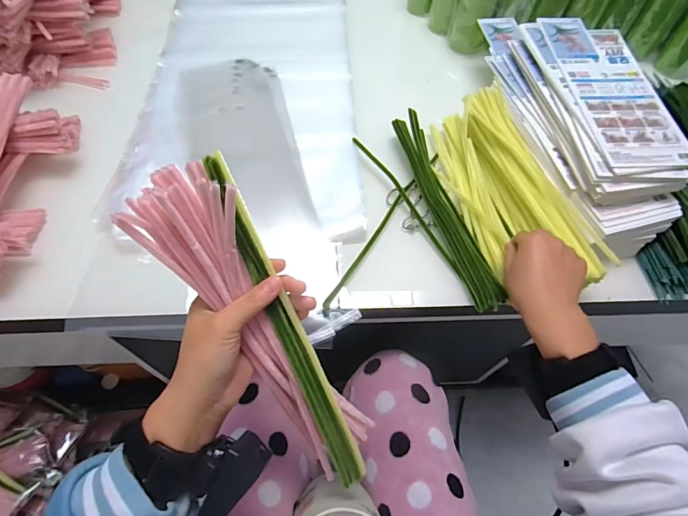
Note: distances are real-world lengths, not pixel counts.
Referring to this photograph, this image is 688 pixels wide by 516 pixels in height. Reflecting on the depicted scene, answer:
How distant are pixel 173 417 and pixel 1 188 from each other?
1.399 ft

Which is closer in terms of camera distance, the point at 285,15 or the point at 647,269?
the point at 647,269

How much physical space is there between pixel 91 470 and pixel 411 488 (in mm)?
315

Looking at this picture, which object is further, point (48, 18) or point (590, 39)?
point (48, 18)

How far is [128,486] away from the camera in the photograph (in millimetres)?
272

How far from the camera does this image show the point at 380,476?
0.465m

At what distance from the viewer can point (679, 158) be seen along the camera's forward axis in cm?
46.6

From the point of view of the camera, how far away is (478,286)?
0.458 meters

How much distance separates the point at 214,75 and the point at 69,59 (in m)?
0.272

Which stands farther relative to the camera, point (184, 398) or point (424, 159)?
point (424, 159)

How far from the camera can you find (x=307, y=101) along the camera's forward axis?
0.625m

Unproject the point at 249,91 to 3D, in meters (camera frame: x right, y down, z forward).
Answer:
(-0.148, -0.260, 0.627)

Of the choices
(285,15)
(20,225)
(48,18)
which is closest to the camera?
(20,225)

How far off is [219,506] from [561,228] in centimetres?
44.2

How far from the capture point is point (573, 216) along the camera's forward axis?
46.7 centimetres

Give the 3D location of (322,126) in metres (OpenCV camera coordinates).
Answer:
(-0.032, -0.196, 0.597)

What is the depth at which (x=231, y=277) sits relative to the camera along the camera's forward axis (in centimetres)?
29.1

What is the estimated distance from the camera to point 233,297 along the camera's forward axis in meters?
0.296

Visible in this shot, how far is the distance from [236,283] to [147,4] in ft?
2.581

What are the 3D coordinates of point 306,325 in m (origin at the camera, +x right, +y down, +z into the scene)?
(-0.041, 0.074, 0.442)

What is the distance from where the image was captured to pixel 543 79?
21.38 inches

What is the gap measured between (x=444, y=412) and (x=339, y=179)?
339mm

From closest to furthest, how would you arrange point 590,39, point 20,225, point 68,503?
point 68,503
point 20,225
point 590,39
